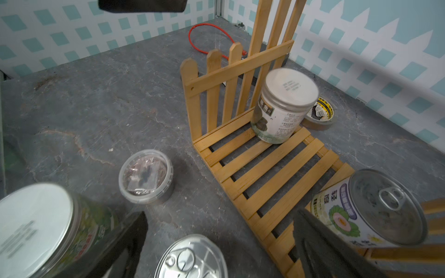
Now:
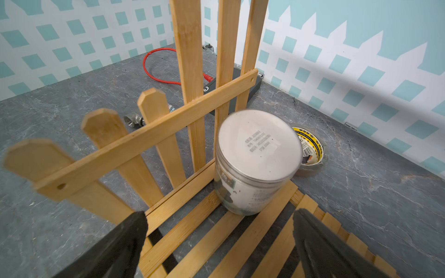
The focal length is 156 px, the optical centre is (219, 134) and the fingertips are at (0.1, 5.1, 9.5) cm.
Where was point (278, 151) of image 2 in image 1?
[303, 92]
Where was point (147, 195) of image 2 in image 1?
[210, 121]
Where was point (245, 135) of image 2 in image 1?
[283, 81]
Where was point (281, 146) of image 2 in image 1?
[306, 90]
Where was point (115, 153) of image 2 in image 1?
[214, 78]
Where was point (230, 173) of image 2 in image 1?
[272, 102]
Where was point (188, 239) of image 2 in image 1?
[232, 154]
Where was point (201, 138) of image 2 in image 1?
[246, 92]
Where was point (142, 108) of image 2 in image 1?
[231, 53]
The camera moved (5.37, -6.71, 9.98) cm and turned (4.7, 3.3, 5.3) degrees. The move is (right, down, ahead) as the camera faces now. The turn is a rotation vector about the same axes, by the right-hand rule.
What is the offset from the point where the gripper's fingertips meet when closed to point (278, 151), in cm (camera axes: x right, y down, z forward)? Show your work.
In image 1: (303, 92)
Lens distortion: small, but non-square pixels can throw off triangulation
Depth ≈ 15.2 cm
Right of the camera ≈ 5.8 cm
Down from the camera ≈ 1.5 cm
From the fingertips = (right, down, depth) - fingertips = (5.8, 1.5, 15.2) - (0.1, 5.1, 9.5) = (5.7, -3.6, 5.7) cm
Between the fingers? no
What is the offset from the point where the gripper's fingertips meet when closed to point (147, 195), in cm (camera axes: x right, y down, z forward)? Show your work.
In image 1: (210, 121)
Lens distortion: small, but non-square pixels can throw off triangulation
Depth ≈ 18.5 cm
Right of the camera ≈ -8.5 cm
Down from the camera ≈ 6.7 cm
From the fingertips = (right, down, depth) - fingertips = (-8.5, 6.7, 18.5) - (0.1, 5.1, 9.5) = (-8.6, 1.6, 9.0) cm
Between the fingers? no
